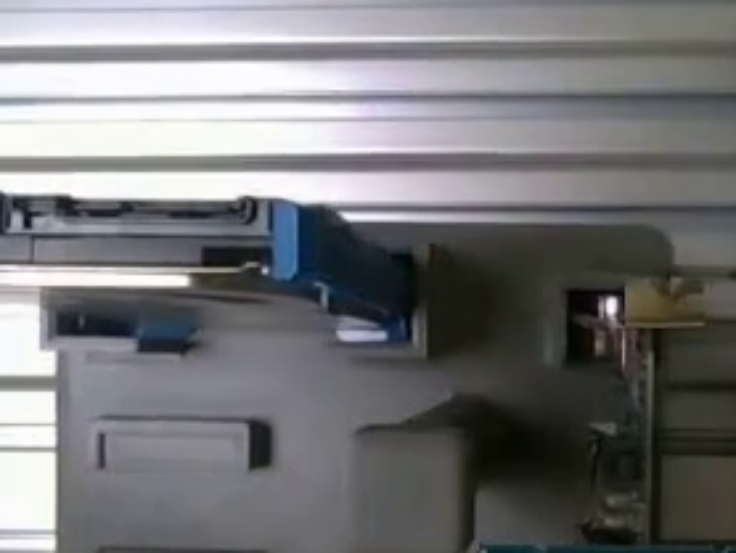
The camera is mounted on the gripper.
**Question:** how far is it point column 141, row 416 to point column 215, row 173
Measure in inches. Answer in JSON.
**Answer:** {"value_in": 3.6}

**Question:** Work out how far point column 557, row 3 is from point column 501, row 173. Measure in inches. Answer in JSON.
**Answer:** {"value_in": 2.5}

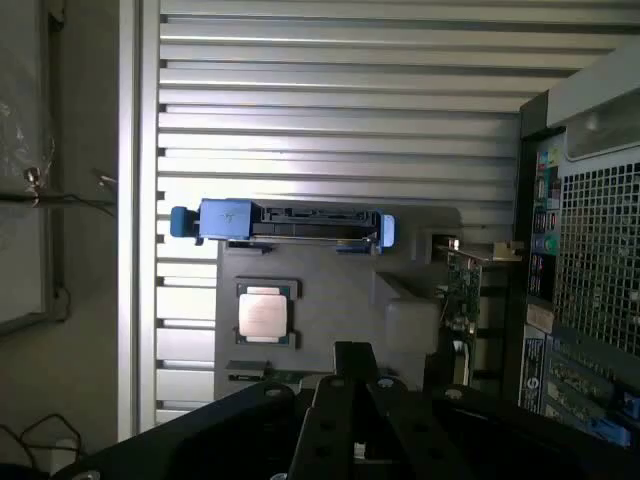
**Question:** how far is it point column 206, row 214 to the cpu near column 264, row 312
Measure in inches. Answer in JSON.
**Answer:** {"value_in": 6.4}

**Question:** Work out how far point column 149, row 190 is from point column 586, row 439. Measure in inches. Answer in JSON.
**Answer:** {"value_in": 14.4}

